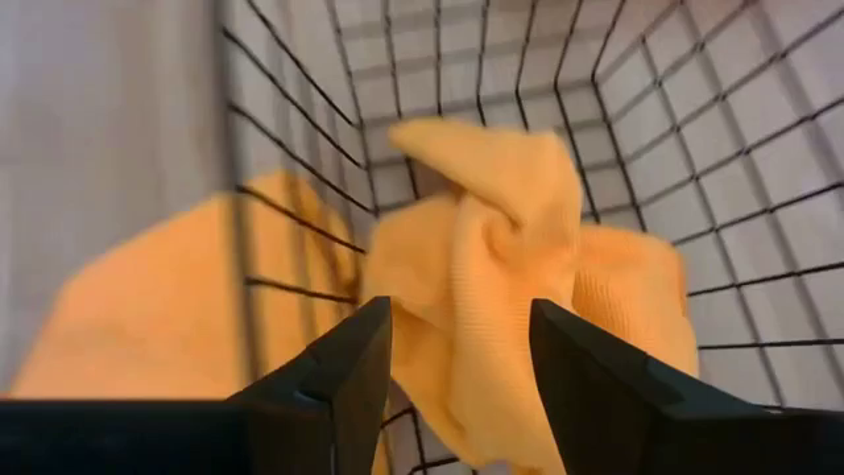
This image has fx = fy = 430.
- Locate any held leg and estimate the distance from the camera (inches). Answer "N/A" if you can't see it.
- N/A
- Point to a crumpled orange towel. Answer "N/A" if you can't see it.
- (501, 224)
